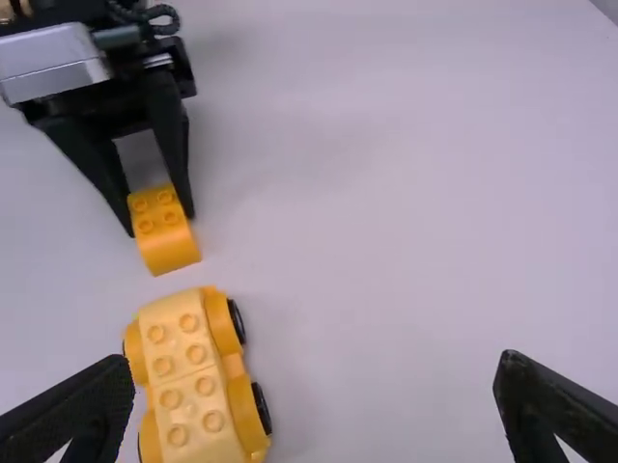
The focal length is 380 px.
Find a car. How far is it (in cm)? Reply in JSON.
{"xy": [193, 381], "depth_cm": 17.5}
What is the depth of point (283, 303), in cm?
23.4
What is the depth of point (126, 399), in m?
0.092
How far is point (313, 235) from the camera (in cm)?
25.5
